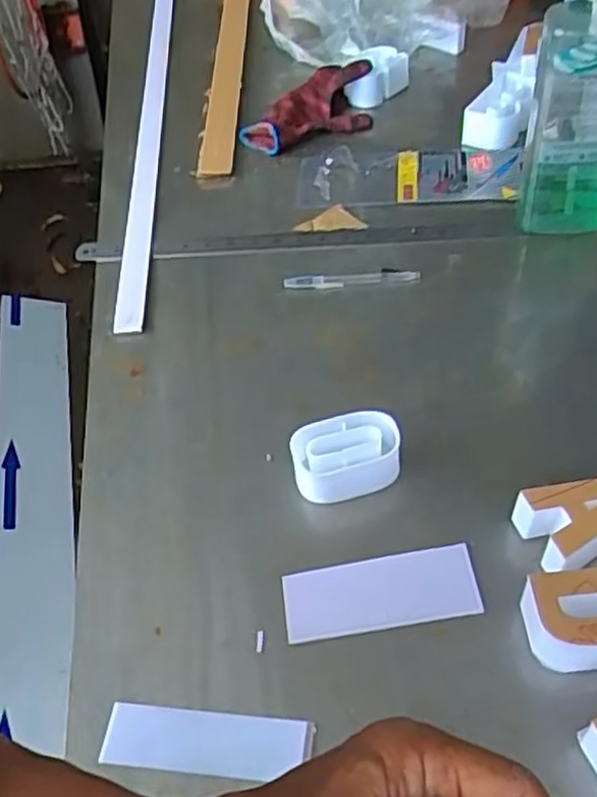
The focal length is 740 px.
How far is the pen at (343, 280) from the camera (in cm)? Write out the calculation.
Opposite edges: (282, 286), (420, 275)
Actual size across the line of sight ~ 14.1 cm
Apparent size = sqrt((420 - 282)**2 + (286 - 275)**2) = 138 px
Depth = focal length * actual size / apparent size = 740 * 14.1 / 138 = 75.6 cm
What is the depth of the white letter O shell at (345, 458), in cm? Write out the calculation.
Opposite edges: (290, 457), (400, 457)
Actual size across the line of sight ~ 8.8 cm
Apparent size = 400 - 290 = 110 px
Depth = focal length * actual size / apparent size = 740 * 8.8 / 110 = 59.2 cm
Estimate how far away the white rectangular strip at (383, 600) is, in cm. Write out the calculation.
Opposite edges: (284, 611), (476, 579)
Actual size across the line of sight ~ 14.2 cm
Apparent size = sqrt((476 - 284)**2 + (611 - 579)**2) = 195 px
Depth = focal length * actual size / apparent size = 740 * 14.2 / 195 = 53.9 cm
